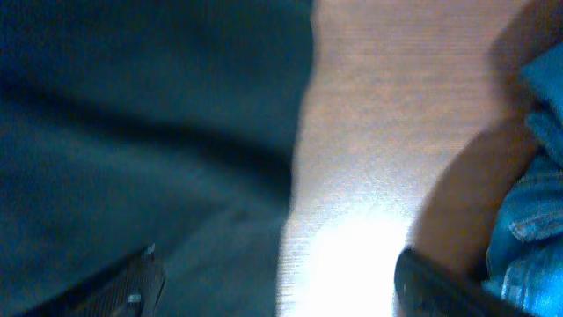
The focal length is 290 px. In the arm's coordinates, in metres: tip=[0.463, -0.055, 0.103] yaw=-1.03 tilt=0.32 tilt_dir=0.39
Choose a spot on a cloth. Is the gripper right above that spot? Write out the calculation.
Cloth: pixel (524, 254)
Spot straight below the gripper: (271, 189)
Offset right in the image ≈ 0.163 m
Offset up in the image ≈ -0.035 m
Image right, in the arm's axes = (cos(yaw), sin(yaw)) = (cos(-1.03), sin(-1.03)) = (0.515, -0.857)
Image up, in the arm's axes = (-sin(yaw), cos(yaw)) = (0.857, 0.515)
Move = offset right · image right + offset up · image up = 0.163 · (0.515, -0.857) + (-0.035) · (0.857, 0.515) = (0.054, -0.158) m
New position = tip + move = (0.463, -0.055) + (0.054, -0.158) = (0.517, -0.213) m
Distance to move = √(0.054² + (-0.158)²) = 0.167 m
Lined up (within 0.02 m)? 0.167 ≥ 0.02, so no
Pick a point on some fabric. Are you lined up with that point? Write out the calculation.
Fabric: pixel (153, 86)
Spot straight below the gripper: (271, 189)
Offset right in the image ≈ -0.081 m
Offset up in the image ≈ 0.072 m
Image right, in the arm's axes = (cos(yaw), sin(yaw)) = (cos(-1.03), sin(-1.03)) = (0.515, -0.857)
Image up, in the arm's axes = (-sin(yaw), cos(yaw)) = (0.857, 0.515)
Move = offset right · image right + offset up · image up = -0.081 · (0.515, -0.857) + 0.072 · (0.857, 0.515) = (0.020, 0.106) m
New position = tip + move = (0.463, -0.055) + (0.020, 0.106) = (0.483, 0.051) m
Distance to move = √(0.020² + 0.106²) = 0.108 m
Lined up (within 0.02 m)? 0.108 ≥ 0.02, so no
